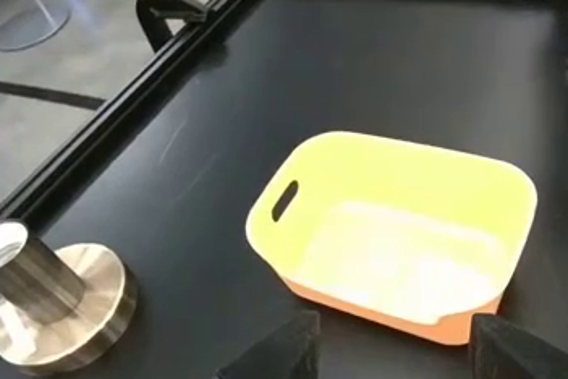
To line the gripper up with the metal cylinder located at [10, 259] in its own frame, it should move 8.6 inches to the left and 2.3 inches down.
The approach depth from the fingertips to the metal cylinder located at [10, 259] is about 8.0 inches.
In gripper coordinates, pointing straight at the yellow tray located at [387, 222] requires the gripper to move down.
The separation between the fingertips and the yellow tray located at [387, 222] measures 10.8 inches.
